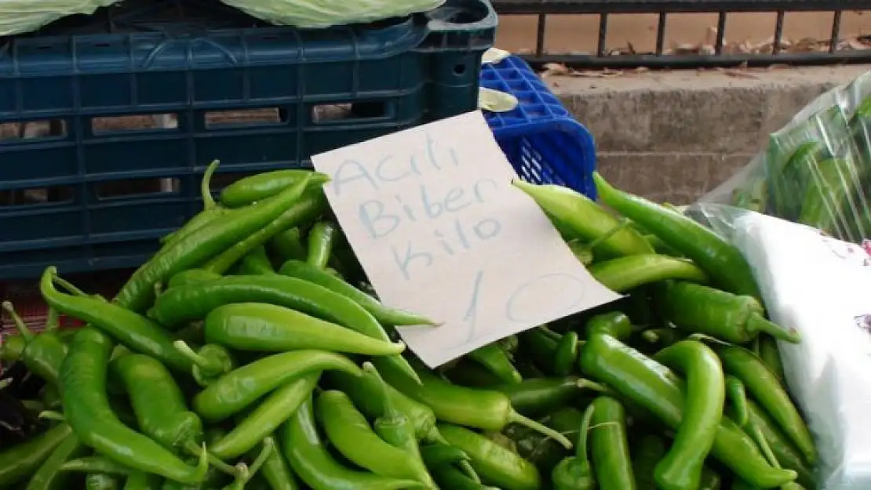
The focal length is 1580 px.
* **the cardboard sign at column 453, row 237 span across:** 5.0 inches
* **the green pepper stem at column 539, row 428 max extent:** 1.7 inches
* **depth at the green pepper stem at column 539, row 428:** 39.2 inches
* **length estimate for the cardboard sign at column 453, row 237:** 7.4 inches
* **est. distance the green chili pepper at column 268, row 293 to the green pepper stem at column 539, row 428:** 7.7 inches
